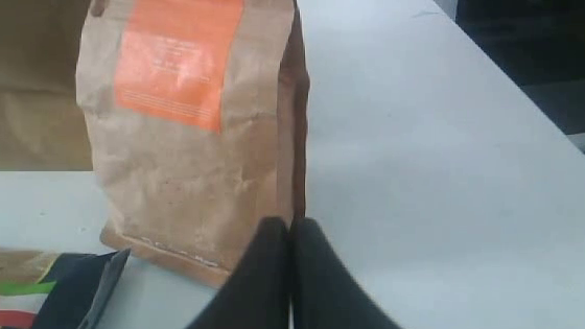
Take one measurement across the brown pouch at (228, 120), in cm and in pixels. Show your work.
Real span ≈ 13.4 cm
Edges: (85, 116), (307, 123)
Apparent span = √((307 - 85)² + (123 - 116)²) = 222 px
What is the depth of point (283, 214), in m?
0.296
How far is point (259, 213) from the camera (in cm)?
28.4
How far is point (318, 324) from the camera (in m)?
0.076
